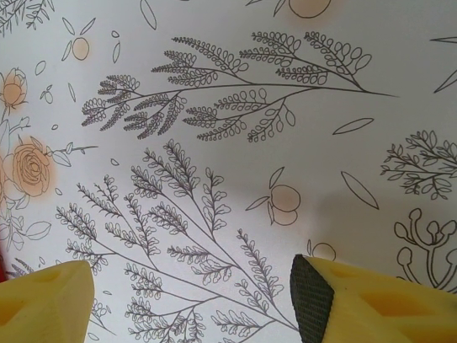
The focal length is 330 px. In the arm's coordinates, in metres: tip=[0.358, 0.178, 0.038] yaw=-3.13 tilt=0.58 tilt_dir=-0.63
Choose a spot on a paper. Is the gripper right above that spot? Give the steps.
Paper: at (235, 91)
Spot straight below the gripper: (227, 241)
Gap right in the image ~ 0.004 m
Gap up in the image ~ 0.053 m
Image right, in the arm's axes = (cos(yaw), sin(yaw)) = (cos(-3.13), sin(-3.13)) = (-1.000, -0.012)
Image up, in the arm's axes = (-sin(yaw), cos(yaw)) = (0.012, -1.000)
Move = gap right * image right + gap up * image up = 0.004 * (-1.000, -0.012) + 0.053 * (0.012, -1.000) = (-0.003, -0.053) m
Goal = tip + move = (0.358, 0.178) + (-0.003, -0.053) = (0.355, 0.125) m
Length of the move = sqrt((-0.003)**2 + (-0.053)**2) = 0.053 m
Lined up (within 0.02 m)? 0.053 >= 0.02, so no
